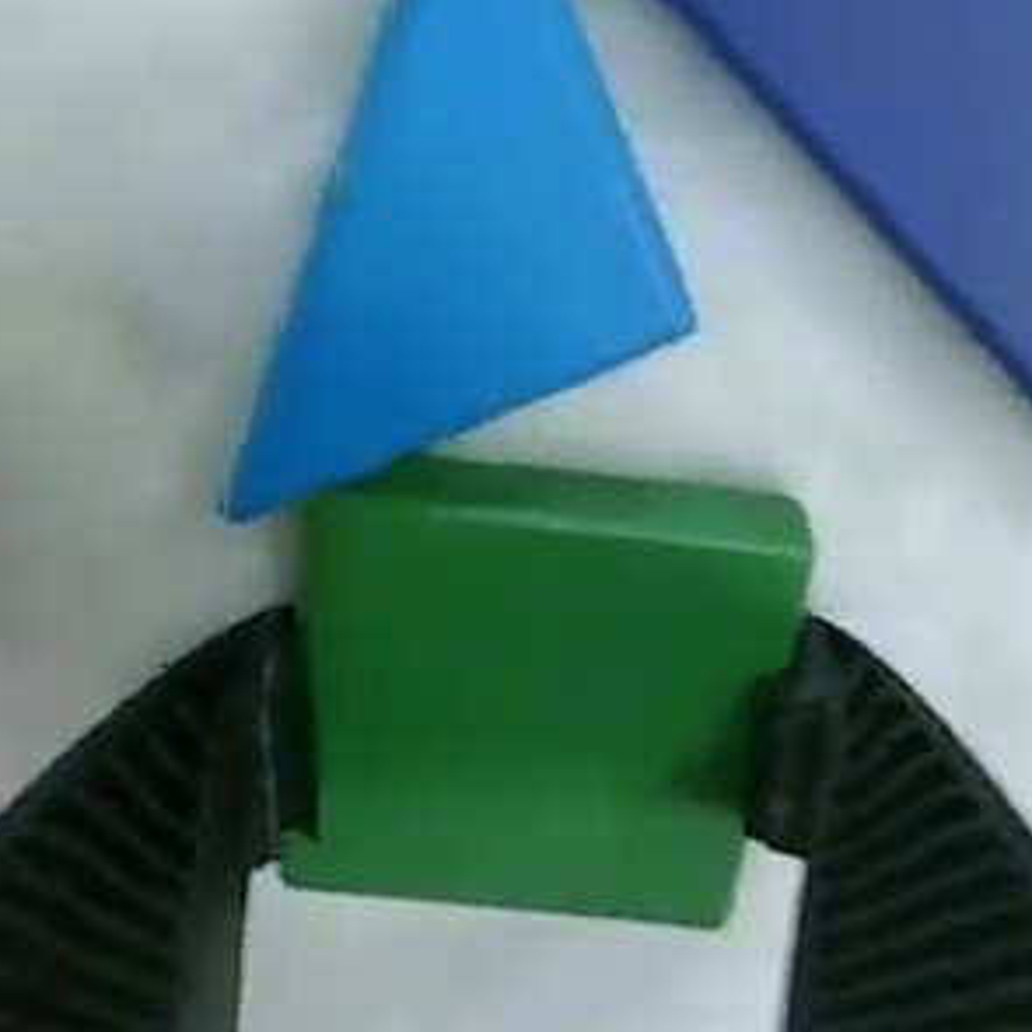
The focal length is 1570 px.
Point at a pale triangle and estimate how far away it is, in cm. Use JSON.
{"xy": [470, 260], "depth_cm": 9.4}
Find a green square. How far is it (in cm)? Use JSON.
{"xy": [543, 662], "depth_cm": 11.0}
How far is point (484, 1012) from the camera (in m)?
0.130
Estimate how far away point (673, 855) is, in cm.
11.8
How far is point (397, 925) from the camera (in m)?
0.126
